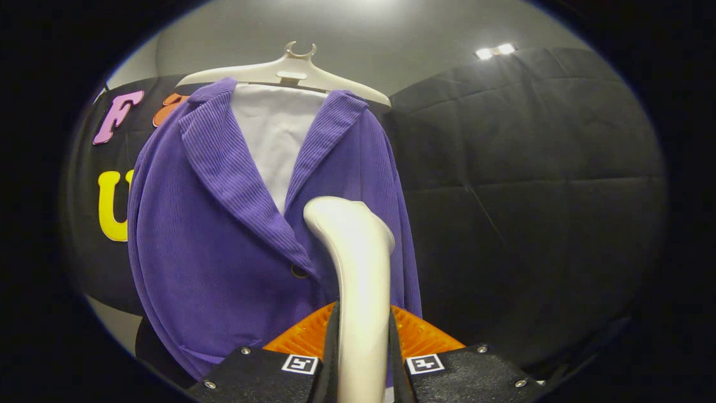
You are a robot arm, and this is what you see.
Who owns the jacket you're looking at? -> I can't tell from the photo.
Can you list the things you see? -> I see a purple jacket on a white hanger, a curved cream-coloured tool in my gripper, black fabric, colourful letters and a ceiling with lights.
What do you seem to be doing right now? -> I seem to be holding a curved, cream-coloured tool up to a hanging piece of clothing, perhaps to steam it.
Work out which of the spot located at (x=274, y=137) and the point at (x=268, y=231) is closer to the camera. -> point at (x=268, y=231)
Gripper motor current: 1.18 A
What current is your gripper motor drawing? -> My gripper motor is drawing 1.18 A.
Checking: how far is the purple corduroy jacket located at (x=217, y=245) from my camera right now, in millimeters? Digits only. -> 161
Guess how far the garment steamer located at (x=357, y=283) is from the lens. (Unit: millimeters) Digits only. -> 122
